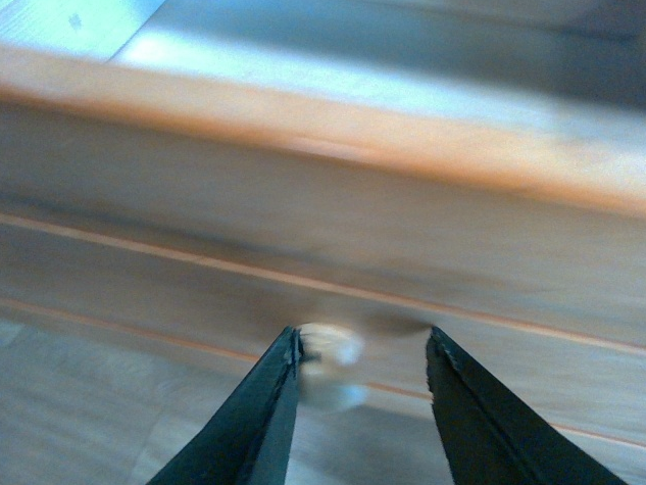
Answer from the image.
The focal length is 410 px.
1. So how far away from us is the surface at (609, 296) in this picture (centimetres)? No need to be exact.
roughly 7 cm
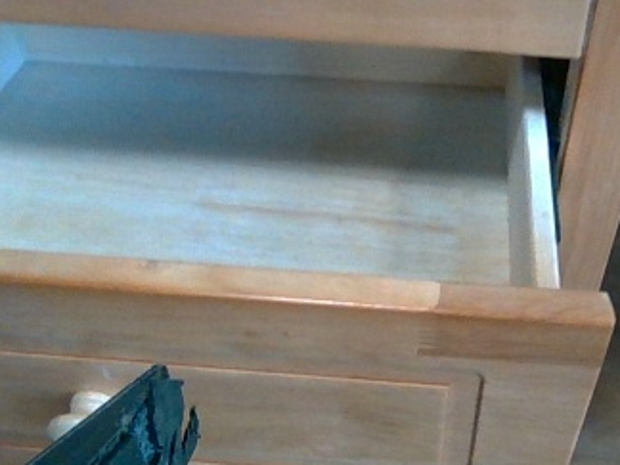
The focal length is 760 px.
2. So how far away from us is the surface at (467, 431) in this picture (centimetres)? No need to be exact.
roughly 29 cm
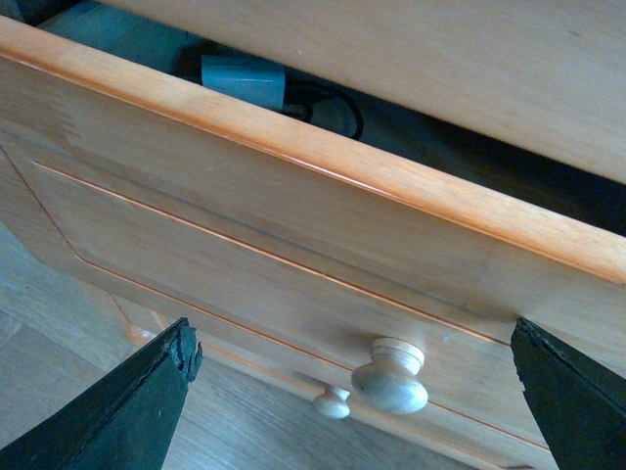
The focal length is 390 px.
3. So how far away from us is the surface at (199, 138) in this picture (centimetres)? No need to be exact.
roughly 8 cm
